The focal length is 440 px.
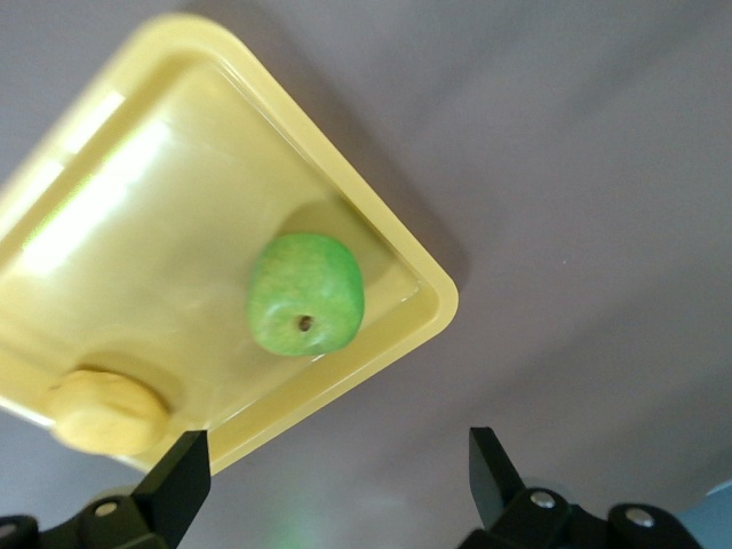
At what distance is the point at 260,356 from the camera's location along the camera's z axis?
0.377 metres

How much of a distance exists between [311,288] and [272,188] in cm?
7.6

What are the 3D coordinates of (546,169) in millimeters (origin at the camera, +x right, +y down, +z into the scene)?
(123, -74, 306)

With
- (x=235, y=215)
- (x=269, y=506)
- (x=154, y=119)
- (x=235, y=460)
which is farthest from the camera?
(x=269, y=506)

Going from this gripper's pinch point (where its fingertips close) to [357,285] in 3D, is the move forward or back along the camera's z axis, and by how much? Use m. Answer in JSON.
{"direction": "forward", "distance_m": 0.124}

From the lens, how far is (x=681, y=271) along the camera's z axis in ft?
1.214

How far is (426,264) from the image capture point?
301 mm

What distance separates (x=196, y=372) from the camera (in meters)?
0.381

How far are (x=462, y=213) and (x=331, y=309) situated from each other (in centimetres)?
12.2

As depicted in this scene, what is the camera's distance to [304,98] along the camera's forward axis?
26.5 cm

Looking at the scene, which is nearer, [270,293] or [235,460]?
[270,293]

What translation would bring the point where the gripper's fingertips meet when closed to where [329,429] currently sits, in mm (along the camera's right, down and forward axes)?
(-28, 95, 283)

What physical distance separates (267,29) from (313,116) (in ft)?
0.173

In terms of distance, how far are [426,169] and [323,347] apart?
5.37 inches

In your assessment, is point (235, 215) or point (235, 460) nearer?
point (235, 215)

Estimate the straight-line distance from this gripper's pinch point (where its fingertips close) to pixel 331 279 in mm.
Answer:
122

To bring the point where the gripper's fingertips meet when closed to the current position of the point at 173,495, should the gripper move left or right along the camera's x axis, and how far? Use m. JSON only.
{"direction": "left", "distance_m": 0.043}

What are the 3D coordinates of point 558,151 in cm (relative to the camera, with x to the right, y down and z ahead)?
(12.9, -8.5, 29.9)

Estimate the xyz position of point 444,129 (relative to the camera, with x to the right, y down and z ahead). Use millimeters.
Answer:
(49, -94, 284)

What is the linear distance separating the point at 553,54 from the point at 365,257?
17.7 centimetres

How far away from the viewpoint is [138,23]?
0.237 metres

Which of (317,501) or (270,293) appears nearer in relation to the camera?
(270,293)

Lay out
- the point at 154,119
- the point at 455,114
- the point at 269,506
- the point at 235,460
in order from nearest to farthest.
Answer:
the point at 154,119 → the point at 455,114 → the point at 235,460 → the point at 269,506

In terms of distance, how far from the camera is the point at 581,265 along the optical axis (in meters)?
0.358

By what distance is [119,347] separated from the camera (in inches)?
14.05

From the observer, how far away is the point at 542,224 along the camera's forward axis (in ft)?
1.089

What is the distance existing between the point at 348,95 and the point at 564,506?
23.8 cm
